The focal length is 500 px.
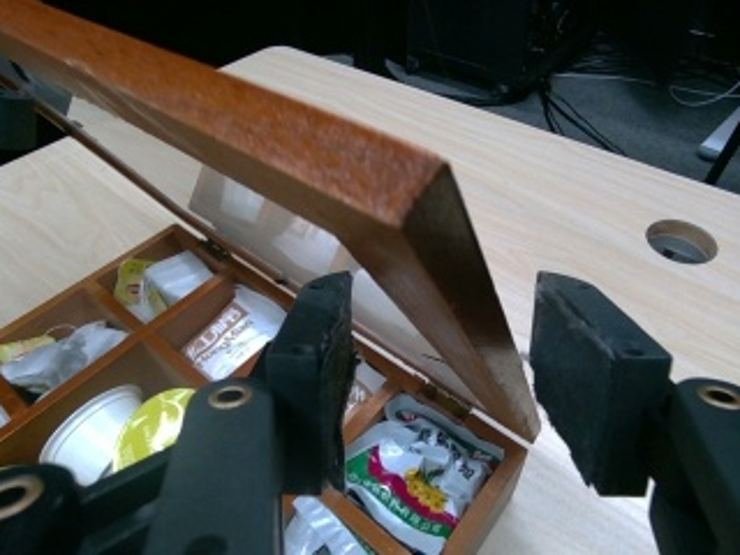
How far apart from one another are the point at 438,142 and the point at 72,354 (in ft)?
1.133

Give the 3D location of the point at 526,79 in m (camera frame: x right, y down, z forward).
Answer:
(0.527, -0.666, 1.660)

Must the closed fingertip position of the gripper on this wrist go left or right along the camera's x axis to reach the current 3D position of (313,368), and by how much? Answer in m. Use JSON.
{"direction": "left", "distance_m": 0.023}

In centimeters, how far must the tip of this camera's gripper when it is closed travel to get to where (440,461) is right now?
12.9

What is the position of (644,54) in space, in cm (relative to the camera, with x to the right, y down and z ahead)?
(90.6, -73.9, 160.1)

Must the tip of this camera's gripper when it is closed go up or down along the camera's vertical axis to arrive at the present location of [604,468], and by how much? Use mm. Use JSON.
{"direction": "down", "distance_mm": 22}

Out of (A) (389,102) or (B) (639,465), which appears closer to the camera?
(B) (639,465)

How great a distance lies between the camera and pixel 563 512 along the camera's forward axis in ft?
0.787

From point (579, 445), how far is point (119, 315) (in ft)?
0.873

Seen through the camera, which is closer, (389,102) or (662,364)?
(662,364)

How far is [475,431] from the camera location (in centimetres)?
21.7

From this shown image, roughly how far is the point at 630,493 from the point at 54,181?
535mm

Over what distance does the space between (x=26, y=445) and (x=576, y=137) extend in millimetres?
1652

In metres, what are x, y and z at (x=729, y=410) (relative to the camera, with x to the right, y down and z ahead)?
(0.045, 0.017, 0.060)

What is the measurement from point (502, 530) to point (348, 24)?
5.431ft

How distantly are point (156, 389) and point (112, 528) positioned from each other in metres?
0.239

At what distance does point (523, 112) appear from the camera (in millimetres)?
1692

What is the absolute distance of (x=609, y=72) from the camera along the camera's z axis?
72.52 inches

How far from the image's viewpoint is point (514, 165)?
17.39 inches

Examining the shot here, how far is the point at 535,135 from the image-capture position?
1.552 ft

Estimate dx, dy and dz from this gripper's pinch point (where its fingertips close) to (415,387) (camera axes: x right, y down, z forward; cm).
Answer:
(0.6, 4.5, 12.3)

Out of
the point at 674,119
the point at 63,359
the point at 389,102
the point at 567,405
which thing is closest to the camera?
the point at 567,405

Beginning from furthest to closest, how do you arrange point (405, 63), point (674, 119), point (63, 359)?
point (405, 63) → point (674, 119) → point (63, 359)

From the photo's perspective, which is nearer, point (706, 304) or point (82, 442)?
point (82, 442)

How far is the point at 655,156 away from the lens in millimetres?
1479

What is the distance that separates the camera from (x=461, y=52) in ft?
5.684

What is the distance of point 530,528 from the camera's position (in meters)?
0.237
